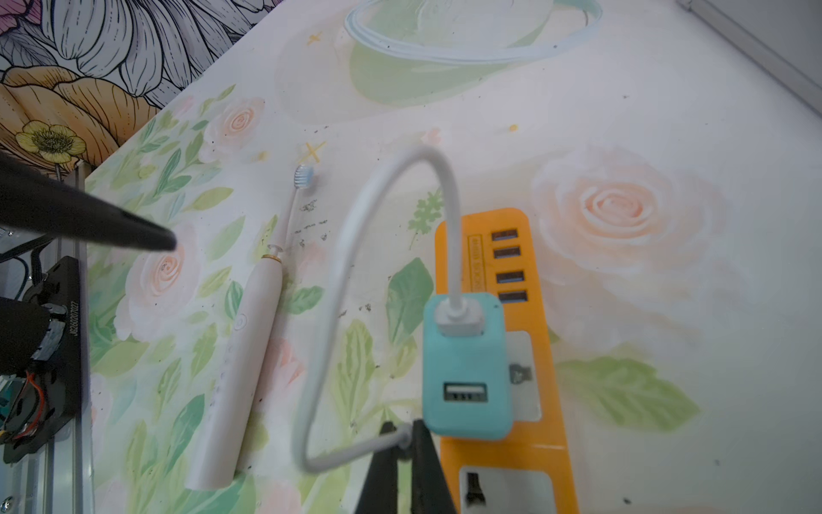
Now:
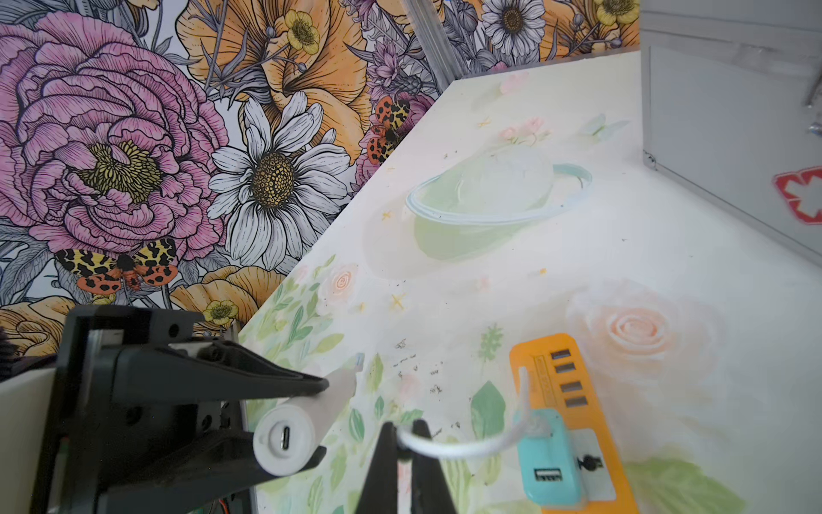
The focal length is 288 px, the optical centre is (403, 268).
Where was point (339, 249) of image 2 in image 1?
[241, 79]
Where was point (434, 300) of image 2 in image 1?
[362, 154]
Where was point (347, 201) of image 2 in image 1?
[262, 16]
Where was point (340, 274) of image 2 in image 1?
[238, 112]
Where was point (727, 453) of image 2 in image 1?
[692, 355]
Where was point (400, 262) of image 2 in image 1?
[324, 103]
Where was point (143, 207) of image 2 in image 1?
out of view
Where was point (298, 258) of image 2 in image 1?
[182, 88]
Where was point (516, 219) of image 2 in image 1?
[490, 60]
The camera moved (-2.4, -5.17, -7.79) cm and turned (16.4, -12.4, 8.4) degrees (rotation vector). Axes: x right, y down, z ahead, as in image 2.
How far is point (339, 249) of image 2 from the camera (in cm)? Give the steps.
In image 1: (241, 79)
Lens distortion: small, but non-square pixels can throw off triangulation
Estimated depth ≈ 55.0 cm
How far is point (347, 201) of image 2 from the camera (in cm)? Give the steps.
In image 1: (262, 16)
Lens distortion: small, but non-square pixels can throw off triangulation
Estimated depth ≈ 67.7 cm
